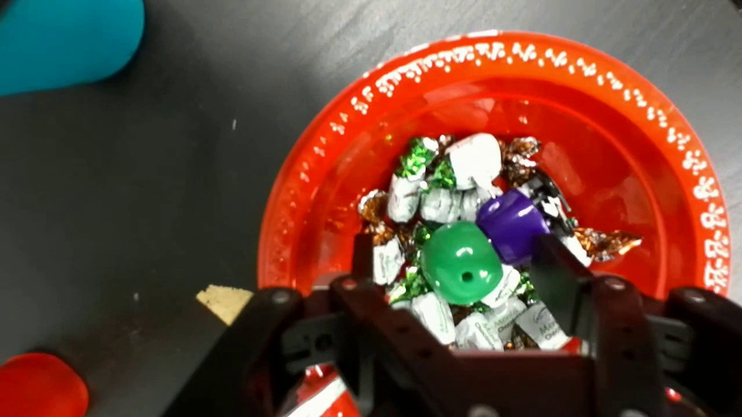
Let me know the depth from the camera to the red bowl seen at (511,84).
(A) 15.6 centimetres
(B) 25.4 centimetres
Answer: A
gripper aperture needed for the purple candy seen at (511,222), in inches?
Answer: 0.9 inches
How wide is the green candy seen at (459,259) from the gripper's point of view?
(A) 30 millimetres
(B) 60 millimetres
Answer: A
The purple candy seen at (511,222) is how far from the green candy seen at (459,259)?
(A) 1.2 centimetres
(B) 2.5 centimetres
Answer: B
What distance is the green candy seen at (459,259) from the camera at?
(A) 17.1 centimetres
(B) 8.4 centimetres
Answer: A
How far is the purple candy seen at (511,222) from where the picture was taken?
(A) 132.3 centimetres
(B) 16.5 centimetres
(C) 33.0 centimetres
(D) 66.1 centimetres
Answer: B
